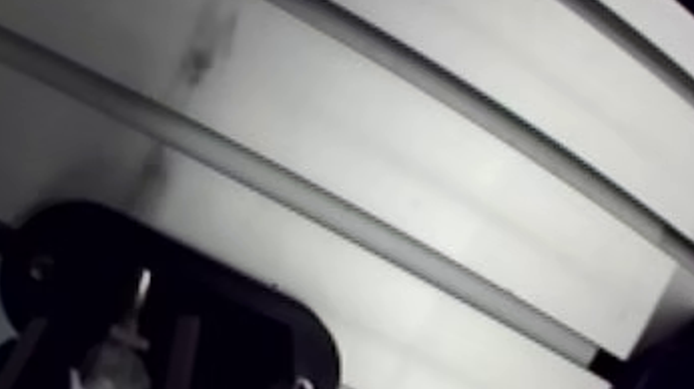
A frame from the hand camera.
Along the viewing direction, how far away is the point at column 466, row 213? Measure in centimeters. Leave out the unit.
23.6
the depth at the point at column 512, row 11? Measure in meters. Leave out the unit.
0.233
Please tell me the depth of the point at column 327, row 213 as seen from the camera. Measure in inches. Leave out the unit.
9.1
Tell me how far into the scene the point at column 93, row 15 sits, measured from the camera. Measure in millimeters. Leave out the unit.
204
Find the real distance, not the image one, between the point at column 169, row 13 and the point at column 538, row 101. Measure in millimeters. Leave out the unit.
116
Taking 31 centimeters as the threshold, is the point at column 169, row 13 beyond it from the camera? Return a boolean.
false
